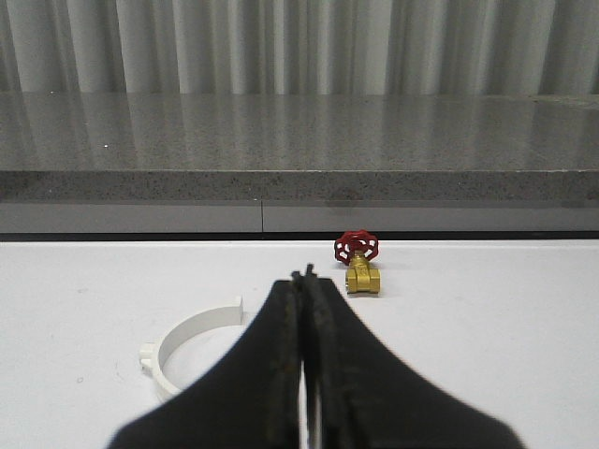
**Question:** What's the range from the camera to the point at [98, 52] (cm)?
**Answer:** 112.0

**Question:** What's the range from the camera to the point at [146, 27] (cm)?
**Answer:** 109.6

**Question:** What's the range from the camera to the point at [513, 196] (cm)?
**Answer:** 58.5

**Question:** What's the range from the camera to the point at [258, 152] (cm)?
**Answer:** 64.4

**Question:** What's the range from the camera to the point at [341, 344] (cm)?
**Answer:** 8.6

